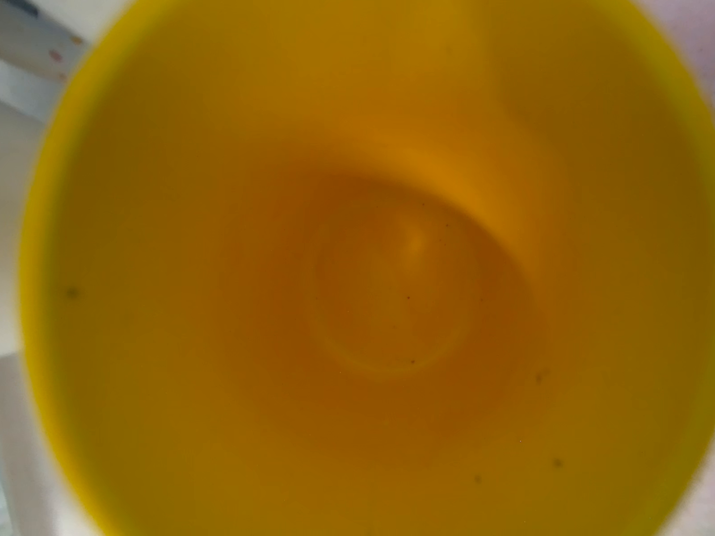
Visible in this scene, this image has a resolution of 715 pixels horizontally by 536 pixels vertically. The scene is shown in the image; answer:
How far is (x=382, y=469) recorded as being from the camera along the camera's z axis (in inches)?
2.70

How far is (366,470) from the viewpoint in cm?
6.8

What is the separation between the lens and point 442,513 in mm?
53

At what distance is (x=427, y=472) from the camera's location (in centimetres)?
6.4

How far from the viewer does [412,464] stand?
6.8cm

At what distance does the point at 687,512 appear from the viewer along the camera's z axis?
0.350 ft

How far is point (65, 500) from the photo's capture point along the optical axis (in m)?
0.168
